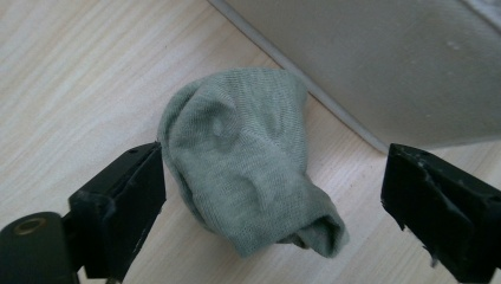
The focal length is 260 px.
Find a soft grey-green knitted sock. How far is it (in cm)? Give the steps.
Location: (232, 136)
Edges: (220, 74), (268, 243)
Size in pixels = √((268 − 220)² + (243 − 74)²) = 176 px
Physical size ≈ 7.2 cm
Depth = focal length × physical size ÷ size in pixels = 260 × 7.2 ÷ 176 = 10.6 cm
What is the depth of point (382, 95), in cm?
11.2
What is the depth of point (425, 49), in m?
0.08
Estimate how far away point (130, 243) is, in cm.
7.1
